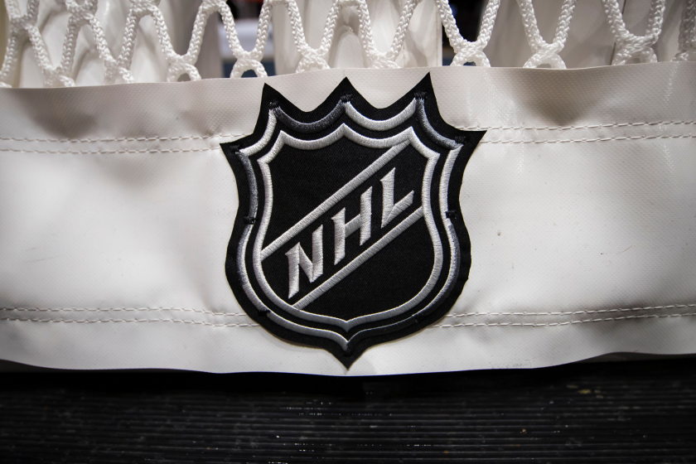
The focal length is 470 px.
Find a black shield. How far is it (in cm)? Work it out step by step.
Pixel: (349, 219)
Opposite edges: (311, 343), (428, 74)
Size in pixels = sqrt((428 - 311)^2 + (343 - 74)^2) = 293 px
Real size: about 11.5 cm
Depth = focal length * real size / size in pixels = 470 * 11.5 / 293 = 18.4 cm
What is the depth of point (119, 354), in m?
0.195
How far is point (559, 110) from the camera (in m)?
0.182
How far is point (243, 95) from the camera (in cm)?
18.3
